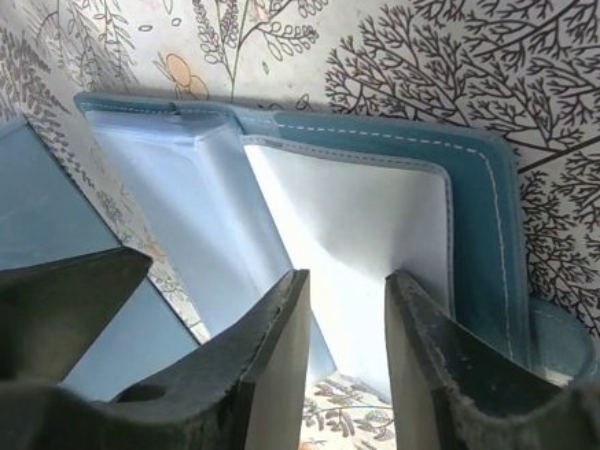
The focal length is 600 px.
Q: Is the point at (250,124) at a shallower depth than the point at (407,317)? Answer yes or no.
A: no
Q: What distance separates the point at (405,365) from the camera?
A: 10.0 cm
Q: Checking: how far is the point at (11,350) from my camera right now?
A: 22.7 cm
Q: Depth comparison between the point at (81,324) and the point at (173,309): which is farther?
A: the point at (173,309)
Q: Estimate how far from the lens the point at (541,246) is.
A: 11.4 cm
